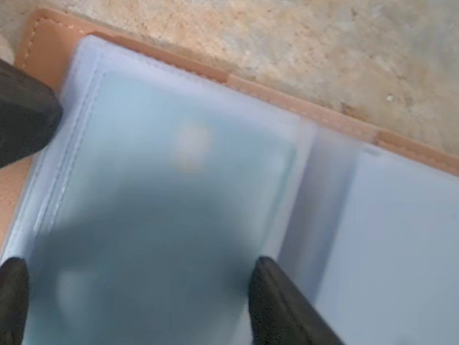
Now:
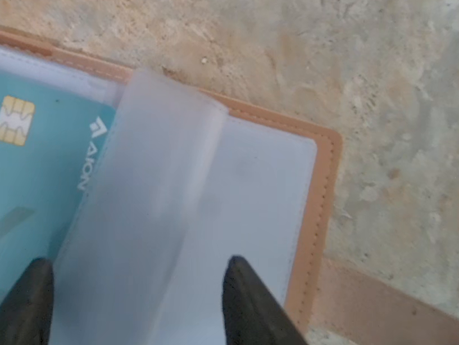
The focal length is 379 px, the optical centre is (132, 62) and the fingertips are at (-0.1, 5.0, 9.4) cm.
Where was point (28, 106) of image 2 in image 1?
[206, 135]
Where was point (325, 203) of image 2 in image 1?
out of view
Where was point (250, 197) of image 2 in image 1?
[446, 262]
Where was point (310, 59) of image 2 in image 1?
out of view
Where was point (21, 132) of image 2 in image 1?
[198, 159]
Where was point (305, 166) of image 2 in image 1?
out of view
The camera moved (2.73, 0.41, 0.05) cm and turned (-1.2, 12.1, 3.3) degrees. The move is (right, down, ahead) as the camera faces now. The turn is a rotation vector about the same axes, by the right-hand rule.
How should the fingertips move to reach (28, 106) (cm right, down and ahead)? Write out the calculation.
Same point in image 1: (206, 135)
Lens distortion: small
Corrected for the turn = (206, 135) rotated by (1.2, -12.1, -3.3) degrees = (129, 123)
Parallax in x = 129 - 28 = 101 px
Pixels from centre = 129 - 132 = -3 px
Depth = (focal length * move right - pixels from centre * move ahead) / parallax = (379 * 2.73 - (-3) * 0.05) / 101 = (1034.67 - (-0.15)) / 101 = 1034.82 / 101 = 10.2 cm
Right of the camera = (x - centre x) * depth / focal length = (28 - 132) * 10.2 / 379 = -2.8 cm
Down from the camera = (y - centre y) * depth / focal length = (106 - 62) * 10.2 / 379 = 1.2 cm
Offset = (right, down, depth) - fingertips = (-2.8, 1.2, 10.2) - (-0.1, 5.0, 9.4) = (-2.7, -3.8, 0.8) cm
Between the fingers? no
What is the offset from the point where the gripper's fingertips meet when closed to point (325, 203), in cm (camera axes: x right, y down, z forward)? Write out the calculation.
Same point in image 1: out of view, so can't triangulate
Depth by eye ~ 12.9 cm
Right of the camera ~ 6.6 cm
Down from the camera ~ 4.5 cm
Offset = (right, down, depth) - fingertips = (6.6, 4.5, 12.9) - (-0.1, 5.0, 9.4) = (6.7, -0.5, 3.5) cm
Between the fingers? no
